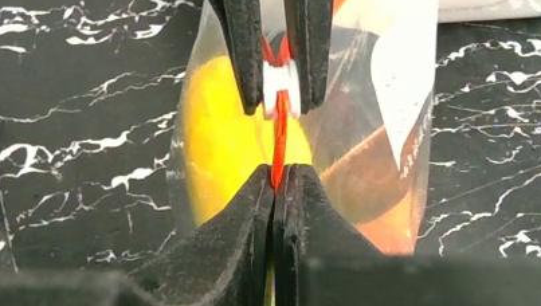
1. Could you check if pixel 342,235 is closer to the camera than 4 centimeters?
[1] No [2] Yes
1
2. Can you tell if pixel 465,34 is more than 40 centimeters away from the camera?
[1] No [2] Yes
2
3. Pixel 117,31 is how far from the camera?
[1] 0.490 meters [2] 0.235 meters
1
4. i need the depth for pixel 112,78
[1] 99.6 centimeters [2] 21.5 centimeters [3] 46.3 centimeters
3
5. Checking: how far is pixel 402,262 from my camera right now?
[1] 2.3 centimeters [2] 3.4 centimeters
2
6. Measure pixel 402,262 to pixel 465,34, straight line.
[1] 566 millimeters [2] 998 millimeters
1
